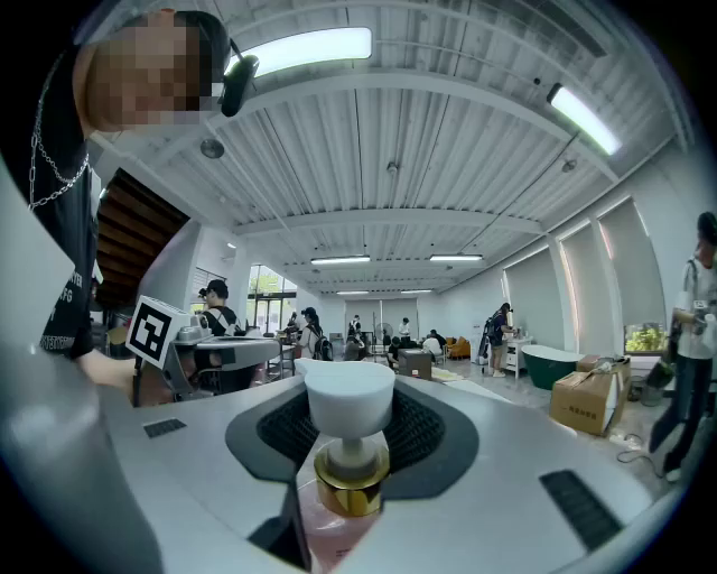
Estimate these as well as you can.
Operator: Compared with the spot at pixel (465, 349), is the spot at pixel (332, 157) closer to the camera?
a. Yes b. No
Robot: a
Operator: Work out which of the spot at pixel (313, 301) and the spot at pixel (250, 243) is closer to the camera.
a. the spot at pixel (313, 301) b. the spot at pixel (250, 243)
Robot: b
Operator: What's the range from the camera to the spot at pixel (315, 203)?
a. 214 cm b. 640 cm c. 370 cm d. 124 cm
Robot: a
